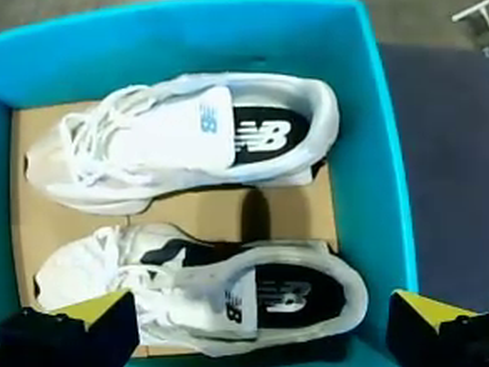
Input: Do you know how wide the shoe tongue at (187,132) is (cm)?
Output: 5.0 cm.
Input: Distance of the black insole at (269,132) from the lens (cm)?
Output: 31.0 cm.
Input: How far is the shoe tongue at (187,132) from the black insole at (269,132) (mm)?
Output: 86 mm.
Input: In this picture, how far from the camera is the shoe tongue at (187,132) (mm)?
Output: 249 mm.
